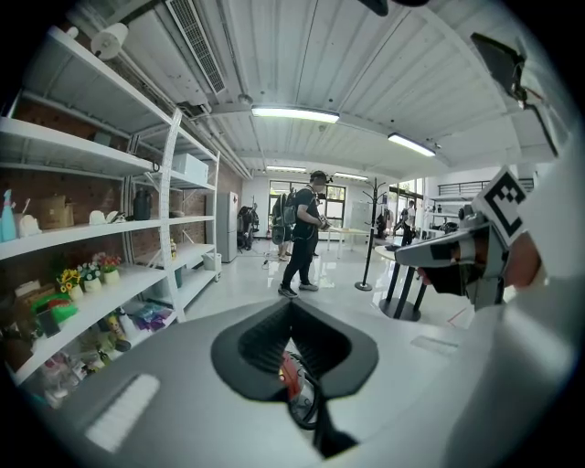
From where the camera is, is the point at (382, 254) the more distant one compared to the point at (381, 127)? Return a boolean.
false
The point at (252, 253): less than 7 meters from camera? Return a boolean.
true
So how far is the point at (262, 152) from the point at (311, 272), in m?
3.21 meters
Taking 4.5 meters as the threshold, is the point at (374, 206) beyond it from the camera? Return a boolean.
false
